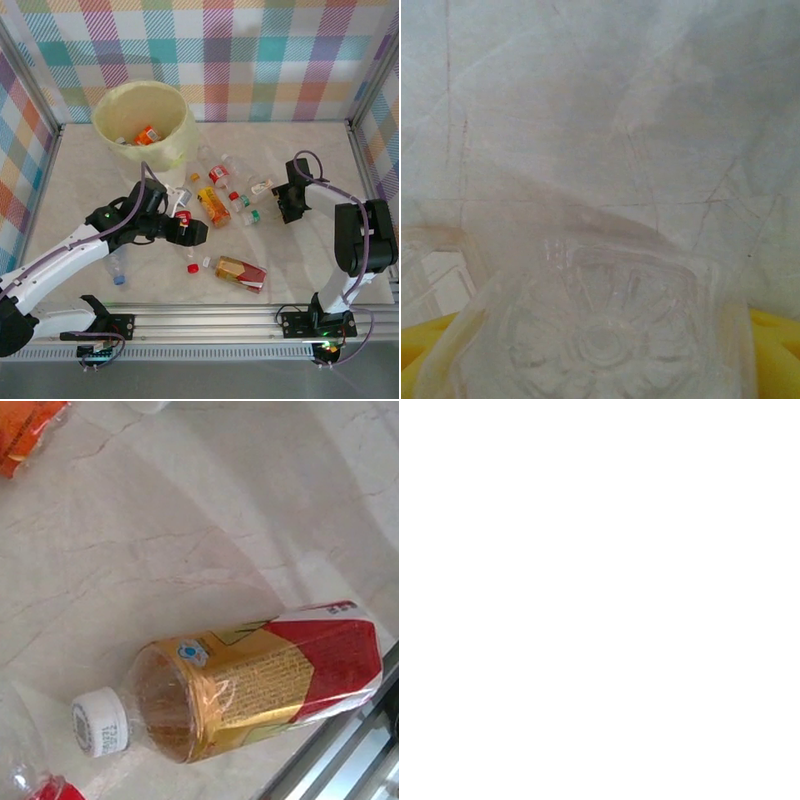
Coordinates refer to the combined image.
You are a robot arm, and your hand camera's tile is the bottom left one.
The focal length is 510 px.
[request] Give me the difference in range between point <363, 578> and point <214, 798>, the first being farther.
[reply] around 10.0 cm
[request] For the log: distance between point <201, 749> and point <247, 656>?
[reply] around 5.1 cm
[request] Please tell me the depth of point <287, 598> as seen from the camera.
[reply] around 36.1 cm
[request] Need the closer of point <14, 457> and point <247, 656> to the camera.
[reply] point <14, 457>
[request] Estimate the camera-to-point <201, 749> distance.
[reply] around 24.6 cm
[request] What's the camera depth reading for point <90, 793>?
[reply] around 26.9 cm
